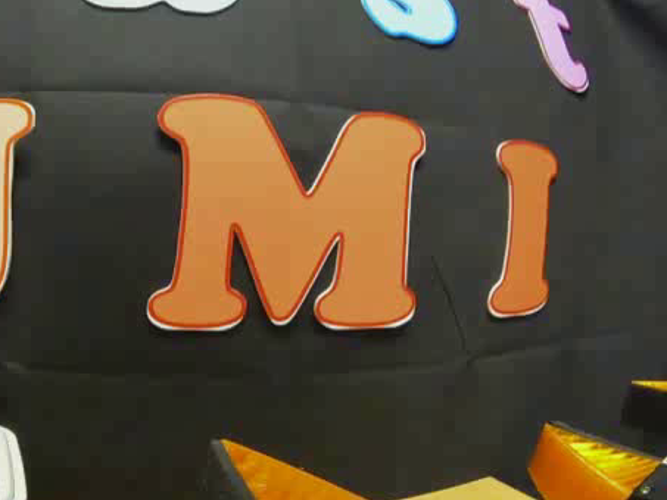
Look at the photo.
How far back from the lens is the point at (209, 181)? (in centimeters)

About 55.9 cm.

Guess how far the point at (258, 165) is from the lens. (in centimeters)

About 58.5 cm.

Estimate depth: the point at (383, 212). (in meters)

About 0.662 m.

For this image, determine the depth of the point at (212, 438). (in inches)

About 23.8 in.

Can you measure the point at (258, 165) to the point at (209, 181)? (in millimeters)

About 68 mm.

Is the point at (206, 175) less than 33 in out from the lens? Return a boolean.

True

